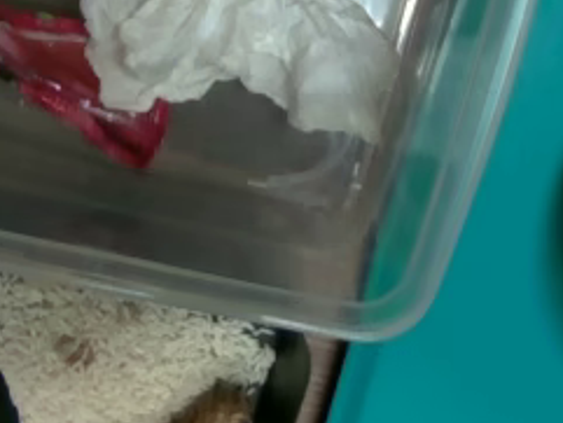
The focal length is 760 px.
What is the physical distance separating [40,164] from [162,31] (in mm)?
82

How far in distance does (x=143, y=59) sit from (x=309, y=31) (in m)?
0.059

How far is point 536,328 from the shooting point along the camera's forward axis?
33.3 centimetres

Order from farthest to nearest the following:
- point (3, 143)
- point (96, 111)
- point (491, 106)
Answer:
point (3, 143)
point (96, 111)
point (491, 106)

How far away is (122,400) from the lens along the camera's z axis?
1.081ft

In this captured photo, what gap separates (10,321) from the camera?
0.324 metres

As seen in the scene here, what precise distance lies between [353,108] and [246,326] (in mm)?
106

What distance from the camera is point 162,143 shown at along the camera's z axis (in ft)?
1.009

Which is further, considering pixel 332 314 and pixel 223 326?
pixel 223 326

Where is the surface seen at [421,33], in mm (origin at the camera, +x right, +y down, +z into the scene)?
(56, -71, 295)

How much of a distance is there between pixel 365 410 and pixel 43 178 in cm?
16.7

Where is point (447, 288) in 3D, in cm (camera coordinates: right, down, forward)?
(7.3, 3.3, 32.8)

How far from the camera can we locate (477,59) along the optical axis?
0.206 meters

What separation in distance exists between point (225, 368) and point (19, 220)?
0.334ft

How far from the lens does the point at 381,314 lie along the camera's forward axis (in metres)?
0.219

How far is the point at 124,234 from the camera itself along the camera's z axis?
0.311 meters

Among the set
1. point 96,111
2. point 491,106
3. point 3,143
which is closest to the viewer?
point 491,106

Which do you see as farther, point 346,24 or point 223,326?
point 223,326

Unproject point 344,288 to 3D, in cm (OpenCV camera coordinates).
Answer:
(2.7, 3.2, 32.1)

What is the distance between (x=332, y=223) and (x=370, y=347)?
5.6cm

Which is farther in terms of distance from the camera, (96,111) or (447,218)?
(96,111)

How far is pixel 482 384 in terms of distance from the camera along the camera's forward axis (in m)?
0.339

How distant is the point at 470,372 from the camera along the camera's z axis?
13.29 inches
